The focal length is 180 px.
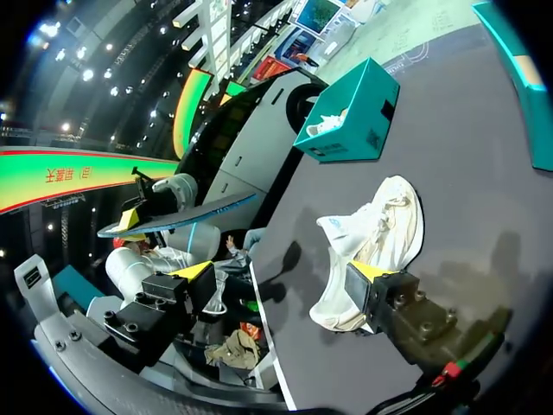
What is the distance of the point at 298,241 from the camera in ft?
2.066

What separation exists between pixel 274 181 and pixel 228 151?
2.608 feet

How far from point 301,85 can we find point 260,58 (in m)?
4.807

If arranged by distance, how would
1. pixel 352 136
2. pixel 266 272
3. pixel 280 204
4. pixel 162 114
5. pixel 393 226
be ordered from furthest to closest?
pixel 162 114
pixel 280 204
pixel 266 272
pixel 352 136
pixel 393 226

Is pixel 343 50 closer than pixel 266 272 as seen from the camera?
No

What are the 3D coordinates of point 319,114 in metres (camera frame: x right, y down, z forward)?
(0.170, -0.373, 0.738)

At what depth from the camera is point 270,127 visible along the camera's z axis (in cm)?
257.8

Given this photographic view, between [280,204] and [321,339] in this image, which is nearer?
[321,339]

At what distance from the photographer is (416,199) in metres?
0.251

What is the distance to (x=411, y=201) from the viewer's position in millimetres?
244

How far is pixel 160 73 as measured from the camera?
4012 mm

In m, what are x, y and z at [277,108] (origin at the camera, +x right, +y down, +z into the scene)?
(-0.046, -1.383, 2.569)

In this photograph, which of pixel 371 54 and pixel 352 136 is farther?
pixel 371 54

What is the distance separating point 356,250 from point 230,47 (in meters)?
8.053

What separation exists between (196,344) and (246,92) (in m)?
3.532

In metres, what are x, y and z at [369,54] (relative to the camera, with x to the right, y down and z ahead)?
(1.819, -2.960, 2.559)

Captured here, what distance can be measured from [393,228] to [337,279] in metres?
0.119

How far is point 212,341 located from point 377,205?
250.4 cm

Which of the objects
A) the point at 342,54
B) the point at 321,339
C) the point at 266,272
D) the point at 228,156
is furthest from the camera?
the point at 342,54

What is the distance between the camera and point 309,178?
31.34 inches

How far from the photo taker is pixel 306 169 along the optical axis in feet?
2.881

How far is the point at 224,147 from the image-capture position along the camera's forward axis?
2.516 meters

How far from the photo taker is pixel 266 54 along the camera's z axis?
5585 mm
